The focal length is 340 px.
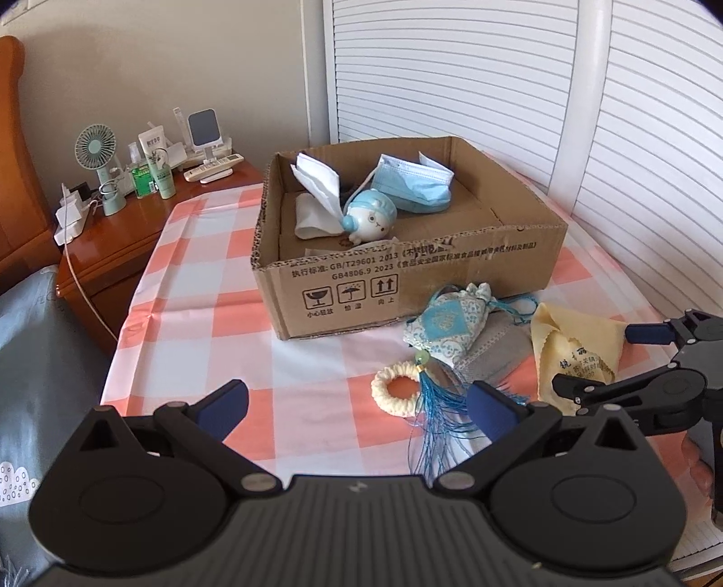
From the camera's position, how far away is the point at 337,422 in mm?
221

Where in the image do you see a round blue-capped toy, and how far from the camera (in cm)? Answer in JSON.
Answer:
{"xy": [371, 219], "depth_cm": 30.0}

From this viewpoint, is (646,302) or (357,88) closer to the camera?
(646,302)

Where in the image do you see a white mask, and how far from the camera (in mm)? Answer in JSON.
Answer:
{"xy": [316, 181], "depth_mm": 327}

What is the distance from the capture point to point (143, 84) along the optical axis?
1.989ft

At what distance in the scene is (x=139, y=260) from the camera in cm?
51.4

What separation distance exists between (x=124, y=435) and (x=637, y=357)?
1.181 feet

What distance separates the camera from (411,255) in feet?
0.76

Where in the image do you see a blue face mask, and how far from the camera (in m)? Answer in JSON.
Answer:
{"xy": [416, 185], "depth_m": 0.359}

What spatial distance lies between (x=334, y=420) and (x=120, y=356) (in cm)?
21.7

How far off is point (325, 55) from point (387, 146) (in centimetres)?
69.4

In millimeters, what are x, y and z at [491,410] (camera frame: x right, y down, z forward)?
(47, 37, 107)

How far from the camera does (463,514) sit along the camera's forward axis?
0.166 ft

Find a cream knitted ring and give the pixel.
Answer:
(400, 391)

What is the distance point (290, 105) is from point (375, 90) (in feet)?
1.00

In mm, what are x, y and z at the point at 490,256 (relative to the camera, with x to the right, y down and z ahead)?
(103, -37, 246)

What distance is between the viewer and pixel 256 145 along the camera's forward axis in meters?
0.93

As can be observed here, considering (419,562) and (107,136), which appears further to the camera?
(107,136)

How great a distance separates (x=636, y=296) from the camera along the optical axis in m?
0.28

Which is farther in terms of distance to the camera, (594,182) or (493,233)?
(594,182)

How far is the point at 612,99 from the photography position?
0.954 feet
